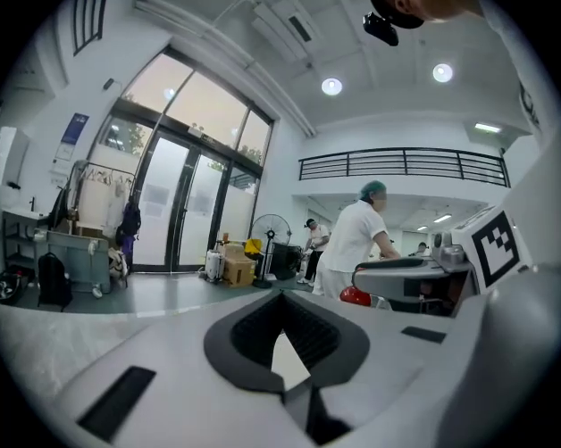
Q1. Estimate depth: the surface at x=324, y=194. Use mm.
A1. 3872 millimetres.

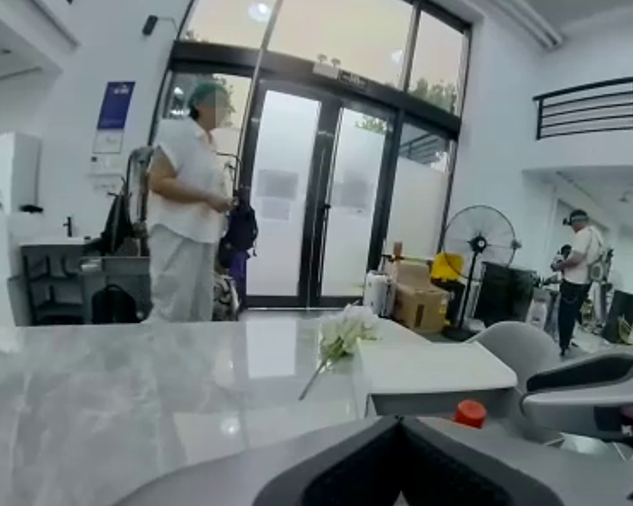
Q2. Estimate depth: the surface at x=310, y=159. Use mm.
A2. 2867 millimetres.

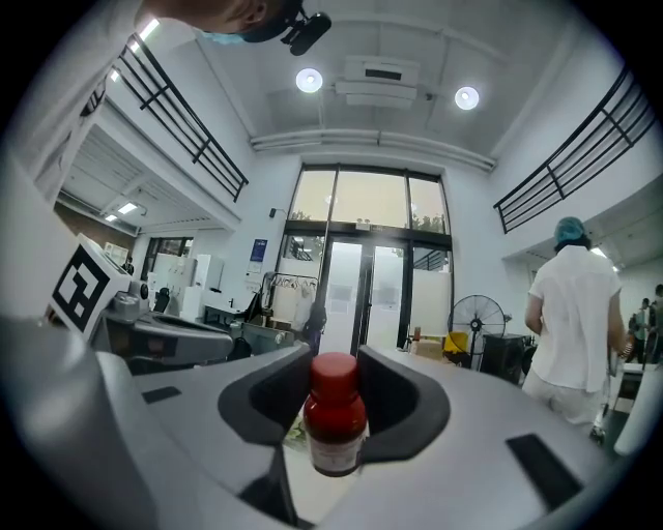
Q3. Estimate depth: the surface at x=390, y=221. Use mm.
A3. 3123 millimetres.

